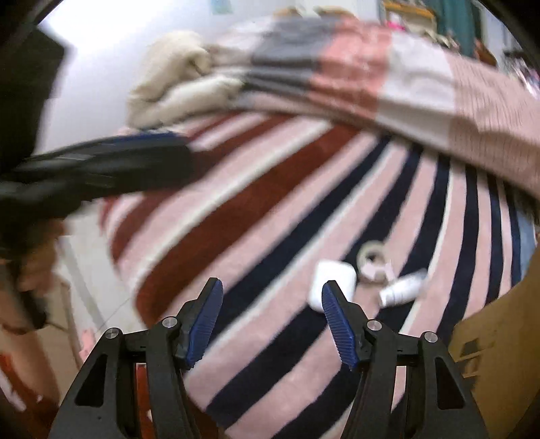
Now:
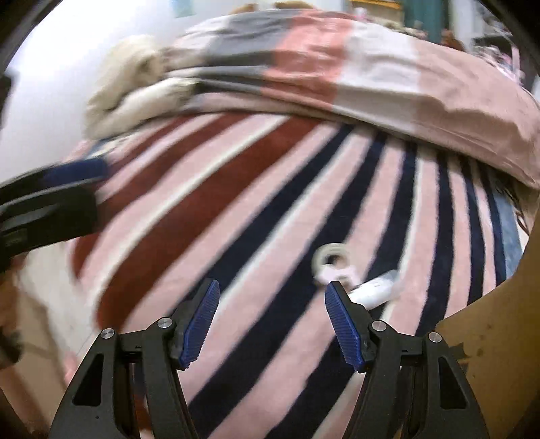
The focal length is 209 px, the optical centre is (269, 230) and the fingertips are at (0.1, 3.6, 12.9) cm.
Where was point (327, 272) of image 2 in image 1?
[368, 268]
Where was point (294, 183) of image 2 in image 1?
[340, 187]
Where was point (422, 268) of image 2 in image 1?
[447, 271]
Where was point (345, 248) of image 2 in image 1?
[384, 247]
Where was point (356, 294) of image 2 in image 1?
[390, 289]
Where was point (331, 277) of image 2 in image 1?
[370, 272]
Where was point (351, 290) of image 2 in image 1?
[386, 285]
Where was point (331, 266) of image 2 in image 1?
[371, 262]
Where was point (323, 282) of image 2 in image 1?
[365, 275]
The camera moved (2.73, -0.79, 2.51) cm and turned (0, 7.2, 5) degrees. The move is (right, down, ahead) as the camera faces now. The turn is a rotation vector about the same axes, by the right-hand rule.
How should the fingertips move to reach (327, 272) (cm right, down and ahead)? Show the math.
Match in image 1: (368, 268)
Lens distortion: too large to triangulate
Depth by eye: about 17.3 cm
Right of the camera: about 5.1 cm
Down from the camera: about 3.7 cm
Offset = (right, down, depth) - fingertips = (5.1, 3.7, 17.3) - (0.1, 3.6, 12.9) = (5.0, 0.1, 4.4) cm
If I closed now, would that point be between the fingertips? no
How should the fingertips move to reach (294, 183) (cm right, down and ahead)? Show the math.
Match in image 1: (340, 187)
Lens distortion: too large to triangulate
Depth by eye: about 25.8 cm
Right of the camera: about 3.2 cm
Down from the camera: about -5.9 cm
Offset = (right, down, depth) - fingertips = (3.2, -5.9, 25.8) - (0.1, 3.6, 12.9) = (3.1, -9.5, 12.9) cm
If I closed now, would that point be between the fingertips? no
